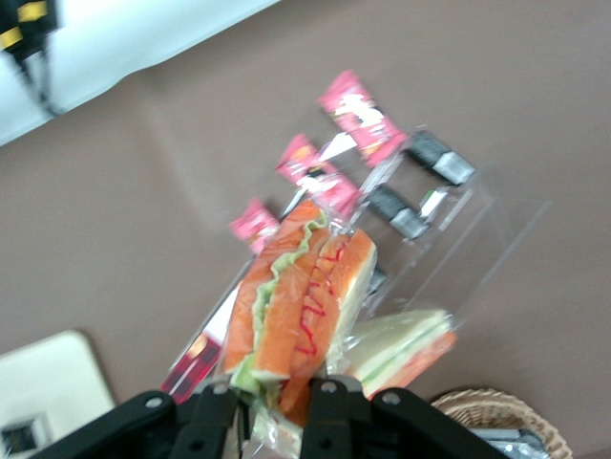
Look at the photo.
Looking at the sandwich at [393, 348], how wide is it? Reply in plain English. 3 inches
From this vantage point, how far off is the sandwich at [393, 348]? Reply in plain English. That's 14 inches.
